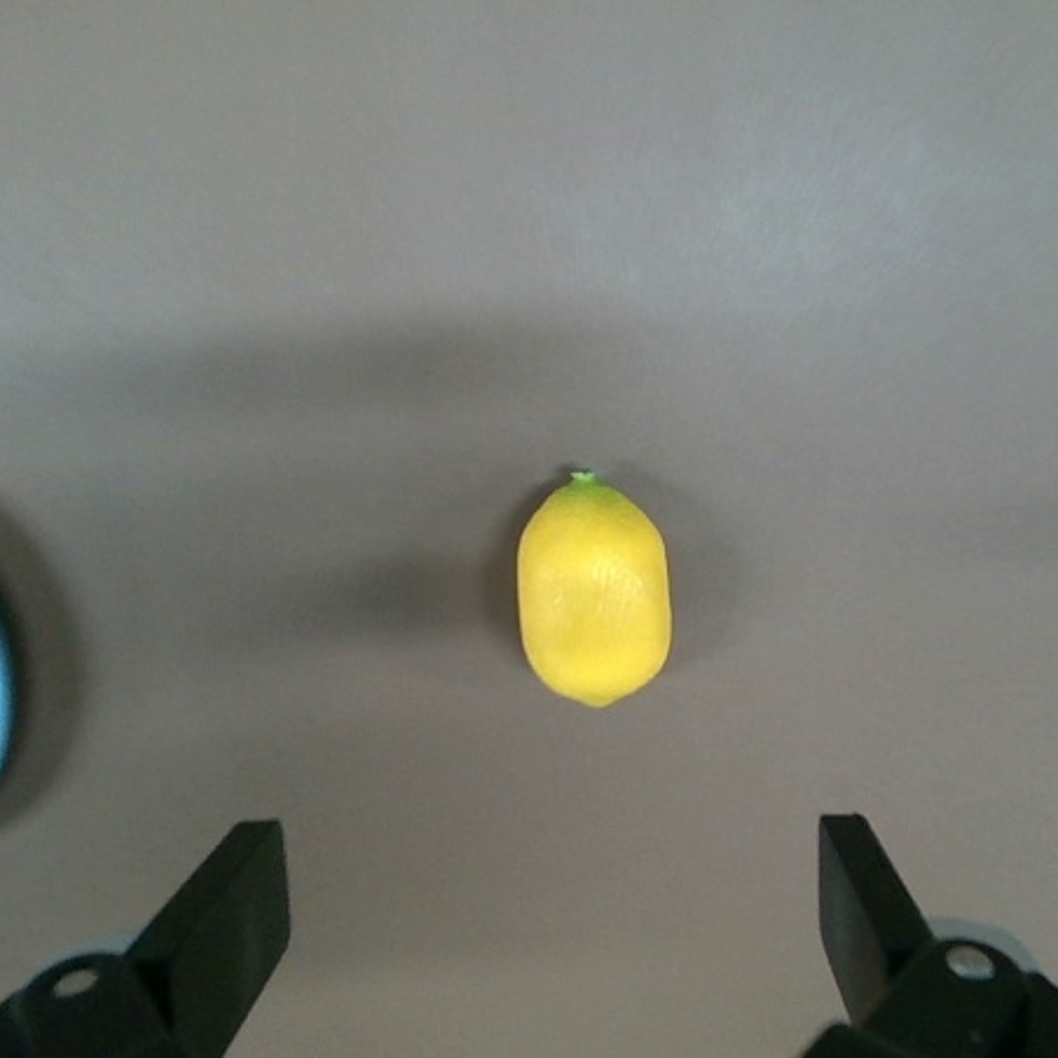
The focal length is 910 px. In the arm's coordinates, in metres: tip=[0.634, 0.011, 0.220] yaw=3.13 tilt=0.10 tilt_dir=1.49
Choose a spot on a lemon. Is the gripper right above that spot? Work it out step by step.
Lemon: pixel (595, 579)
Spot straight below the gripper: (583, 563)
Gap right in the picture ≈ 0.005 m
Gap up in the picture ≈ -0.005 m
Picture right, in the arm's axes = (cos(yaw), sin(yaw)) = (cos(3.13), sin(3.13)) = (-1.000, 0.012)
Picture up, in the arm's axes = (-sin(yaw), cos(yaw)) = (-0.012, -1.000)
Move = gap right × picture right + gap up × picture up = 0.005 × (-1.000, 0.012) + (-0.005) × (-0.012, -1.000) = (-0.005, 0.005) m
Goal = tip + move = (0.634, 0.011) + (-0.005, 0.005) = (0.629, 0.016) m
Distance to move = √((-0.005)² + 0.005²) = 0.007 m
Lined up (within 0.02 m)? 0.007 < 0.02, so yes
